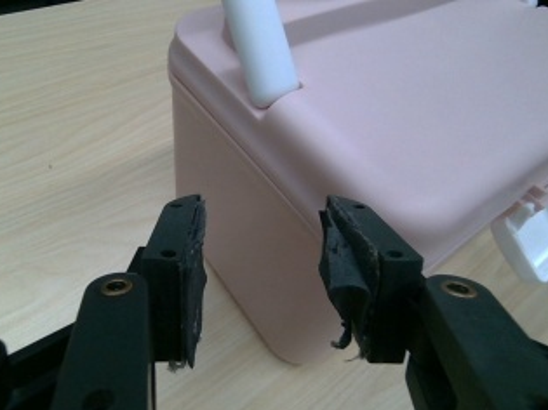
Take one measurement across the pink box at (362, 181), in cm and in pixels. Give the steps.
Real size ≈ 18.3 cm
Edge pixels: (178, 181), (545, 181)
Apparent size = 545 − 178 = 367 px
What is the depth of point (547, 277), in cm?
16.9
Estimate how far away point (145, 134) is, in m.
0.34
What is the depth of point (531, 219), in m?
0.18
